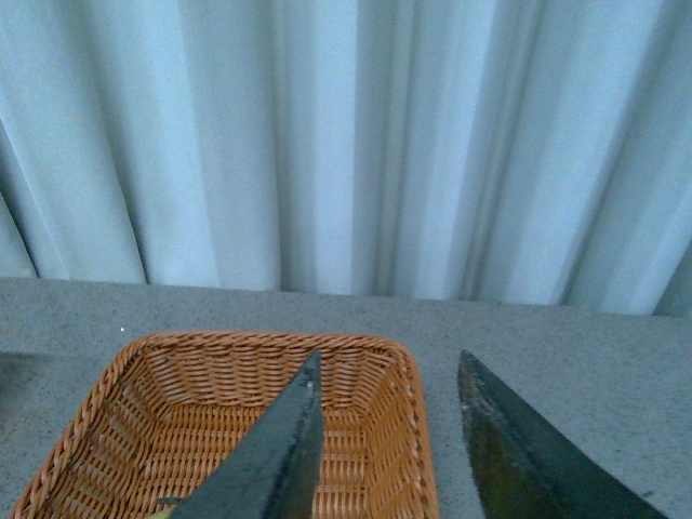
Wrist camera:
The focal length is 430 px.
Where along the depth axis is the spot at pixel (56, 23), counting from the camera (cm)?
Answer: Approx. 38.3 centimetres.
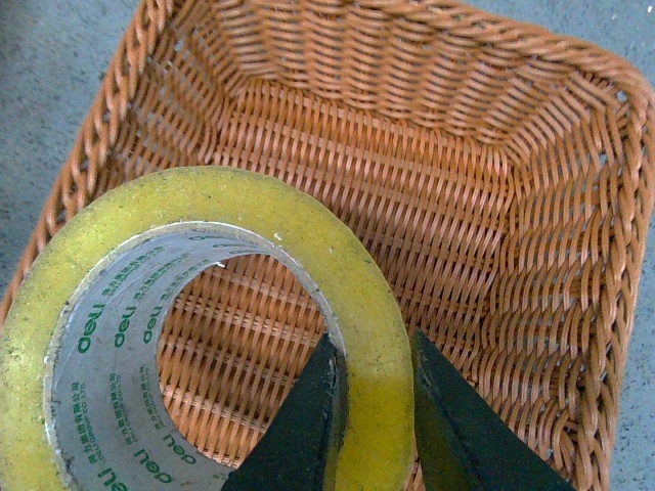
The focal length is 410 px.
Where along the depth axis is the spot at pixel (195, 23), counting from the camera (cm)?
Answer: Approx. 19.7 centimetres.
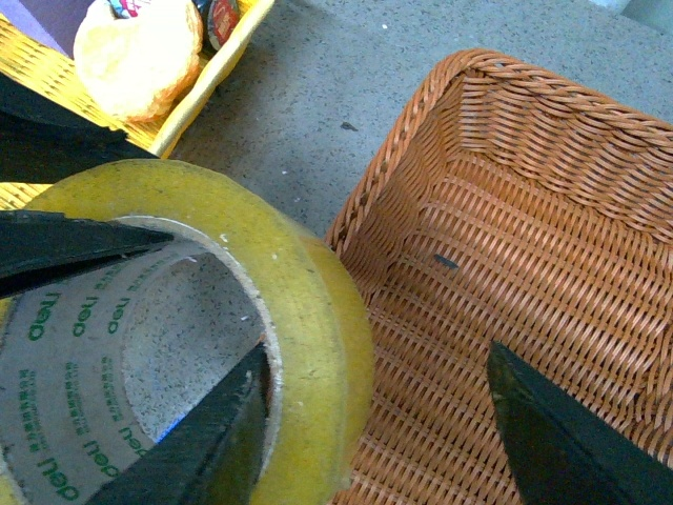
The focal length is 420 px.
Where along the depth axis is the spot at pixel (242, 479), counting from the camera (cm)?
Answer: Approx. 8.1 centimetres.
